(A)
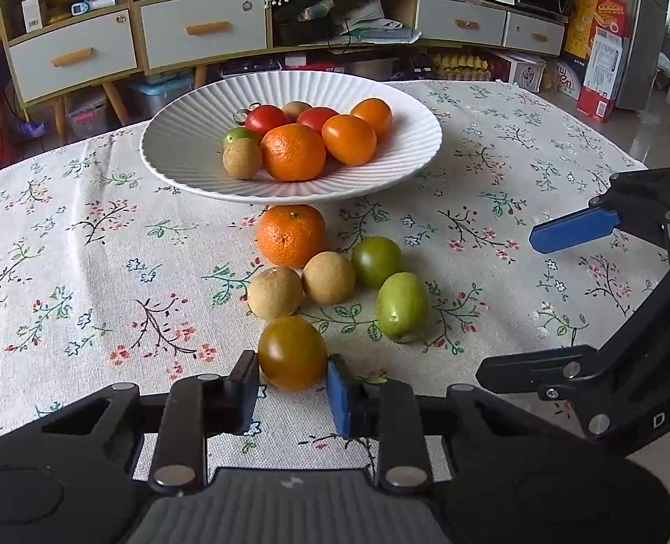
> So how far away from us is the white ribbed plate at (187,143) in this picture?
~26.0 centimetres.
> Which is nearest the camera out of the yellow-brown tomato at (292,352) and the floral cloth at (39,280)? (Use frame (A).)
The yellow-brown tomato.
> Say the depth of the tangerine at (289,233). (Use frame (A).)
~20.0 centimetres.
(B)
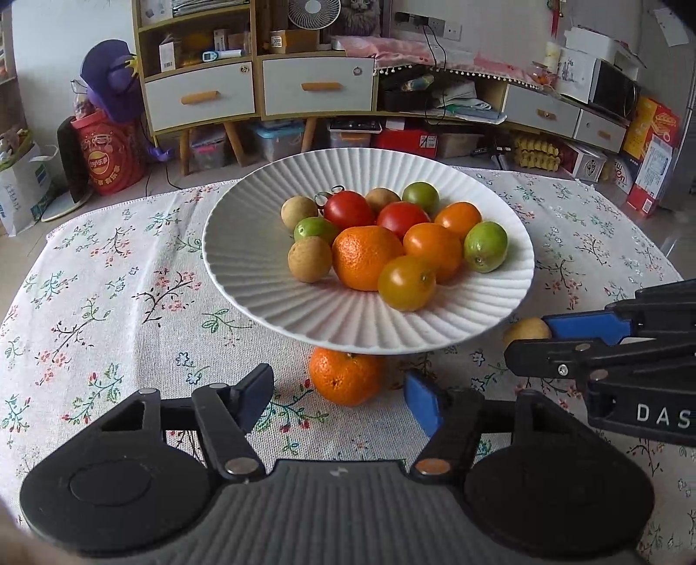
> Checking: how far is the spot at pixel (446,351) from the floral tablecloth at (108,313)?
~22.7 centimetres.
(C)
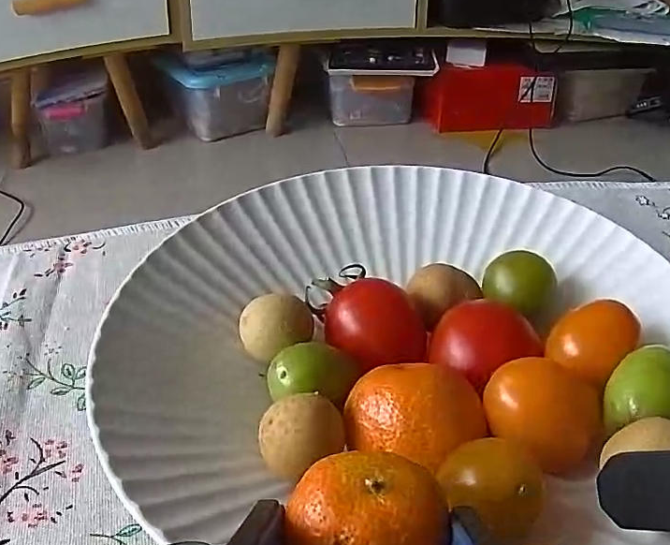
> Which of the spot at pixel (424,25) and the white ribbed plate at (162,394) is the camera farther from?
The spot at pixel (424,25).
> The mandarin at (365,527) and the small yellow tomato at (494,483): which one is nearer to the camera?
The mandarin.
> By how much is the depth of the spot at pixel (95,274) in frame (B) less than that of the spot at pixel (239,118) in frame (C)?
96.3 centimetres.
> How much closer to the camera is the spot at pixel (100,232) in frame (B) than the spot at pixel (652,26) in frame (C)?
84.5 centimetres.
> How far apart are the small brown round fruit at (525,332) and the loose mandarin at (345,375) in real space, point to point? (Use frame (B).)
~9.2 centimetres.
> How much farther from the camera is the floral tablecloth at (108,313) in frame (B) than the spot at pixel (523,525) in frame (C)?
2.6 centimetres.
